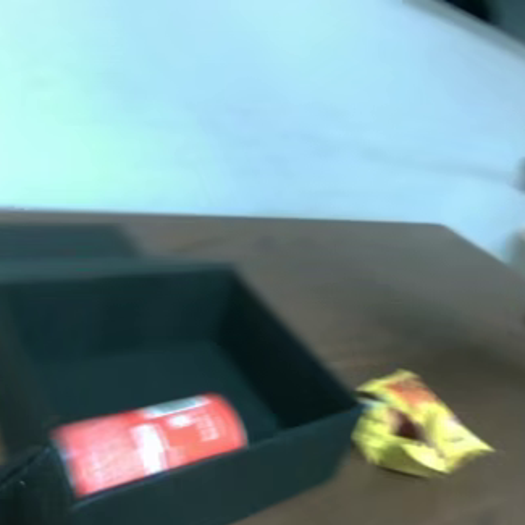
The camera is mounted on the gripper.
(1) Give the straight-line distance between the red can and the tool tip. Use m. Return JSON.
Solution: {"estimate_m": 0.21}
